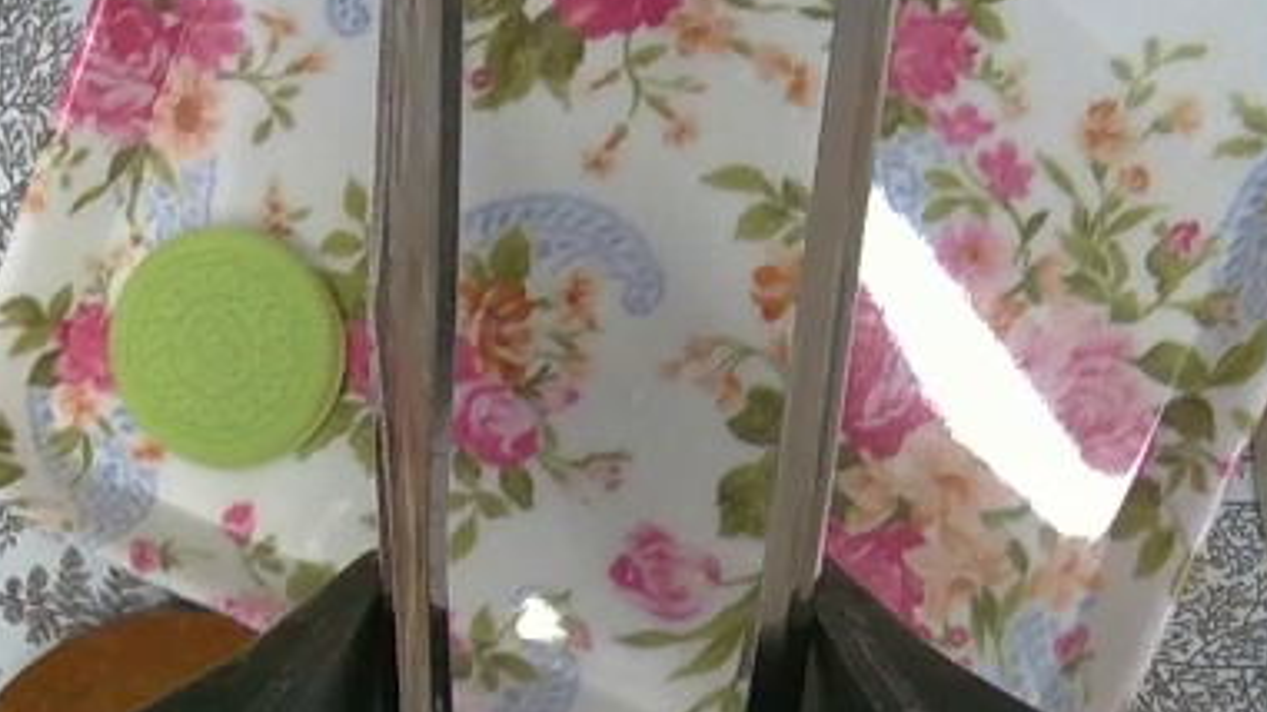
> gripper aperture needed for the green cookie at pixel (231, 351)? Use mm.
roughly 45 millimeters
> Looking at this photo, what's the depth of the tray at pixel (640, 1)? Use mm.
Approximately 234 millimeters.
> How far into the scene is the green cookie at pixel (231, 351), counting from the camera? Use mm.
244 millimeters.
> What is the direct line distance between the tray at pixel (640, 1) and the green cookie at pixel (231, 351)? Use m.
Approximately 0.099 meters.
